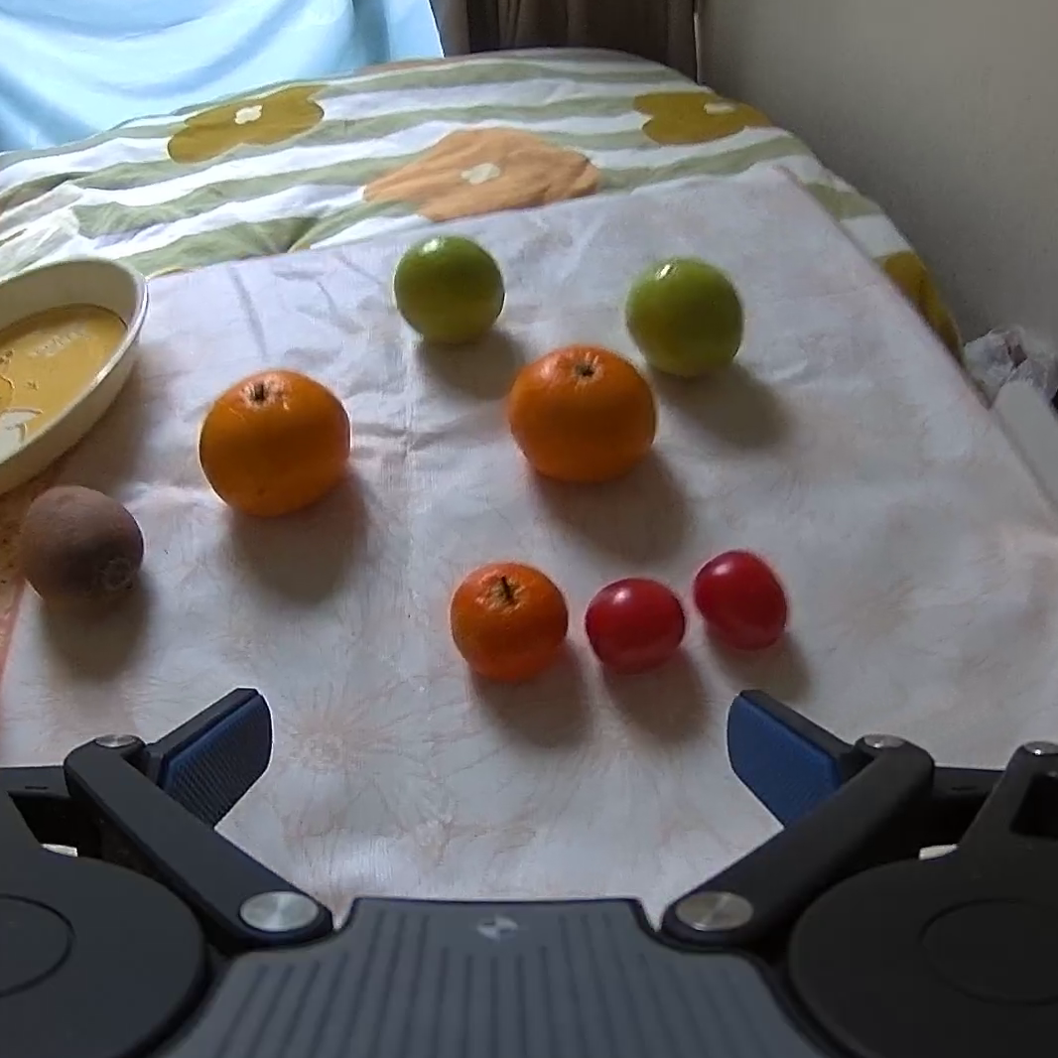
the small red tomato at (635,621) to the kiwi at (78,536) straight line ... 8 inches
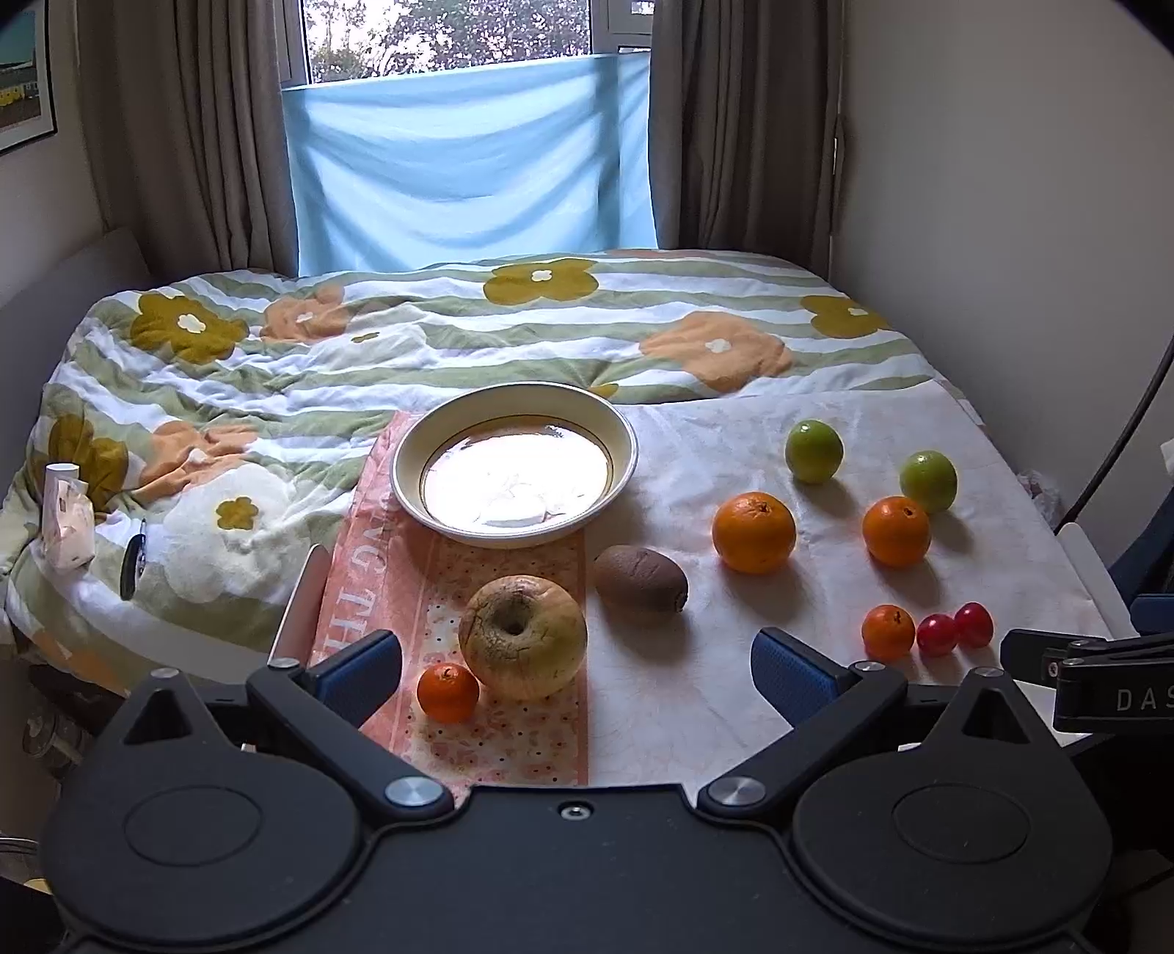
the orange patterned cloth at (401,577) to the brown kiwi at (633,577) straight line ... 7 inches
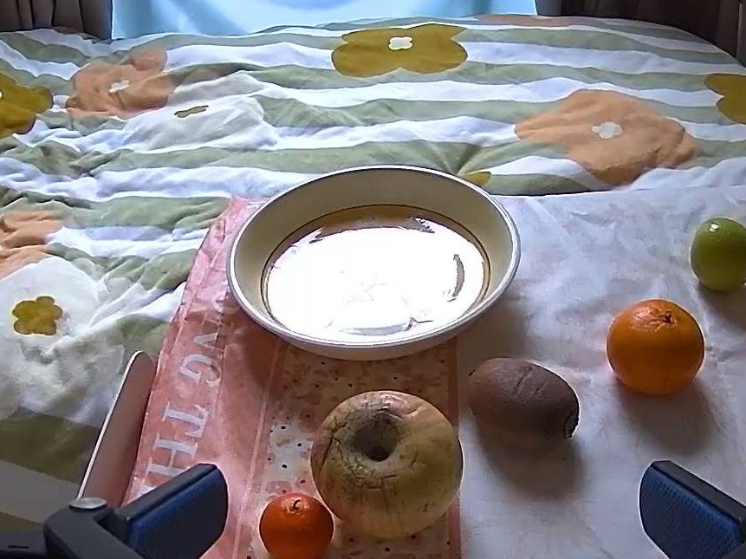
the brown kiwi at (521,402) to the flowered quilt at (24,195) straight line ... 38 inches
